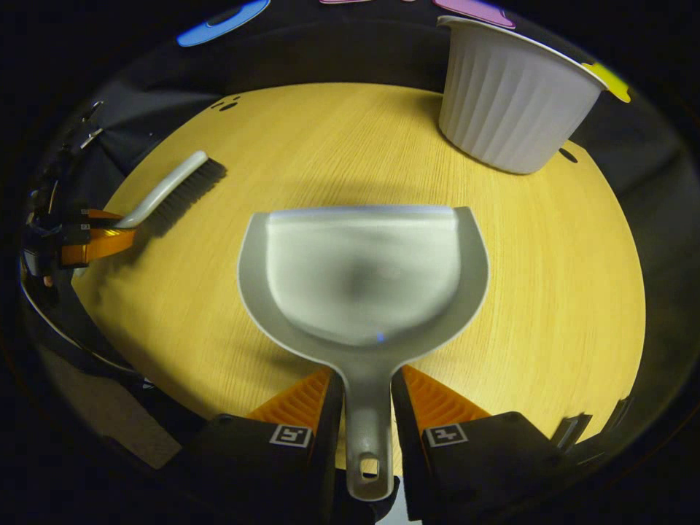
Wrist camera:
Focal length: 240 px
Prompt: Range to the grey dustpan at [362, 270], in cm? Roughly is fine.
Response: Approximately 19 cm

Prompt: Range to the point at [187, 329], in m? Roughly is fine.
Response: Approximately 0.19 m

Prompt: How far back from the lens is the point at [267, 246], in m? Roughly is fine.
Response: Approximately 0.20 m

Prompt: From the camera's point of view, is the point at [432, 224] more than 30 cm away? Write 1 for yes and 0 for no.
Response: 0

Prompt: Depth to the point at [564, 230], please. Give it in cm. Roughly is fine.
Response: Approximately 20 cm

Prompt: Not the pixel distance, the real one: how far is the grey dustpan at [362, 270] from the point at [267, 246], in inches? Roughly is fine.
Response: Approximately 3 in

